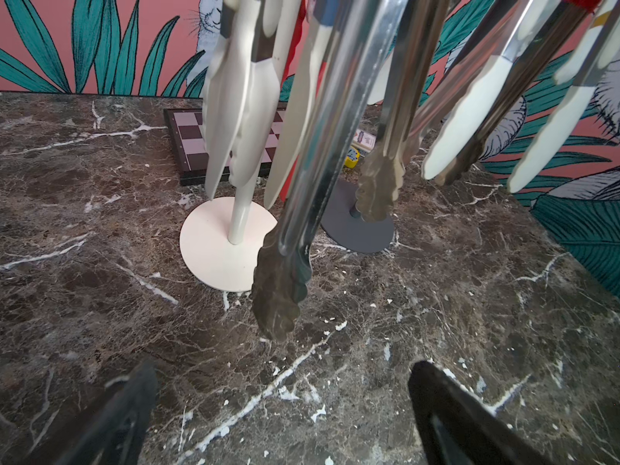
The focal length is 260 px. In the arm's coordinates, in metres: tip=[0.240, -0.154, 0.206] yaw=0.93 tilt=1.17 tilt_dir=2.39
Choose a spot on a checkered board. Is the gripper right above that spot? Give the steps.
Checkered board: pixel (182, 120)
Spot straight below the gripper: (226, 422)
Error right in the image ≈ -0.121 m
Error up in the image ≈ 0.371 m
Image right, in the arm's axes = (cos(yaw), sin(yaw)) = (cos(0.93), sin(0.93)) = (0.598, 0.802)
Image up, in the arm's axes = (-sin(yaw), cos(yaw)) = (-0.802, 0.598)
Move = error right × image right + error up × image up = -0.121 × (0.598, 0.802) + 0.371 × (-0.802, 0.598) = (-0.370, 0.125) m
Target = tip + move = (0.240, -0.154) + (-0.370, 0.125) = (-0.130, -0.029) m
Length of the move = √((-0.370)² + 0.125²) = 0.391 m
Lined up (within 0.02 m)? 0.391 ≥ 0.02, so no
